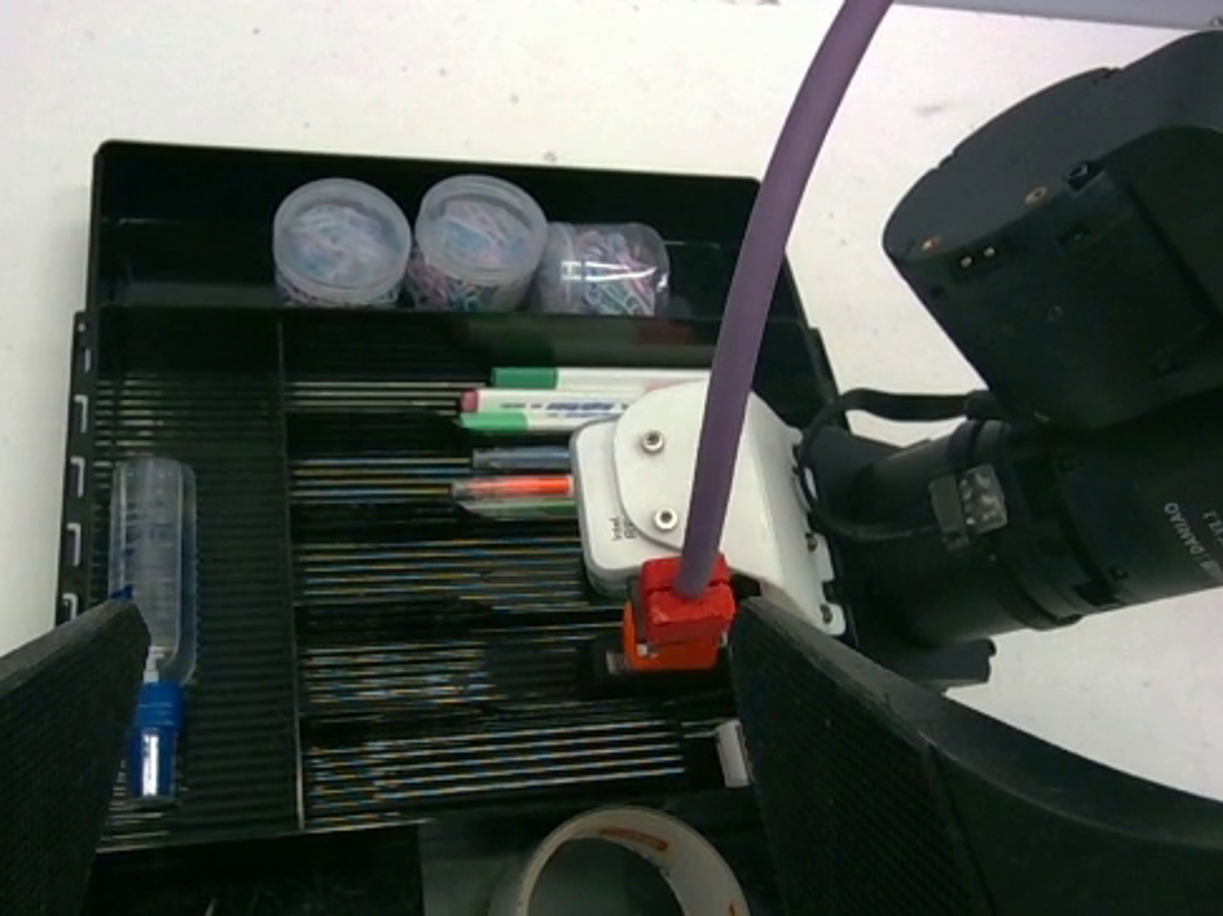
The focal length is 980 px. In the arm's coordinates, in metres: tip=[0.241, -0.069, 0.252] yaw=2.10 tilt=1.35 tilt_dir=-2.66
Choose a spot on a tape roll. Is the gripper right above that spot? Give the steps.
Tape roll: pixel (705, 889)
Going straight down, the gripper lands at: (326, 887)
Offset right in the picture ≈ 0.135 m
Offset up in the picture ≈ -0.001 m
Picture right, in the arm's axes = (cos(yaw), sin(yaw)) = (cos(2.10), sin(2.10)) = (-0.505, 0.863)
Picture up, in the arm's axes = (-sin(yaw), cos(yaw)) = (-0.863, -0.505)
Move = offset right × picture right + offset up × picture up = 0.135 × (-0.505, 0.863) + (-0.001) × (-0.863, -0.505) = (-0.067, 0.117) m
Goal = tip + move = (0.241, -0.069) + (-0.067, 0.117) = (0.174, 0.048) m
Distance to move = √((-0.067)² + 0.117²) = 0.135 m
Lined up (within 0.02 m)? 0.135 ≥ 0.02, so no
